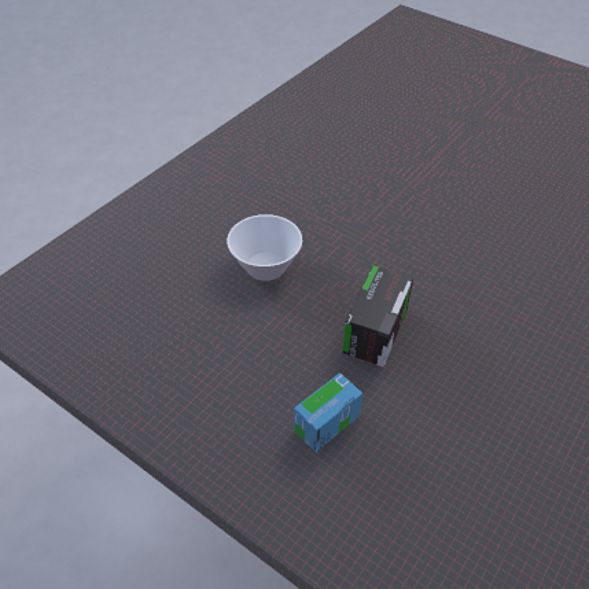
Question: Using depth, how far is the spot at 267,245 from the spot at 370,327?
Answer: 9.3 inches

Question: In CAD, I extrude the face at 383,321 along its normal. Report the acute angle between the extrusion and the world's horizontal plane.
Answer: 90 deg

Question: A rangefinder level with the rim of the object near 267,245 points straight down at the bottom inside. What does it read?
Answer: 1.9 inches

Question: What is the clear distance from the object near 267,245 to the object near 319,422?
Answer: 7.2 inches

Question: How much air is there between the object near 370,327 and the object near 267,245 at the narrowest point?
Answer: 4.0 inches

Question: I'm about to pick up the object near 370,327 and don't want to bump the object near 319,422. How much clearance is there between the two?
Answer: 2.4 inches

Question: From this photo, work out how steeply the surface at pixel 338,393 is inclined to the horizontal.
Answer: 0 deg

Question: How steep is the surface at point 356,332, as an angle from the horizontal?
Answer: 89 deg

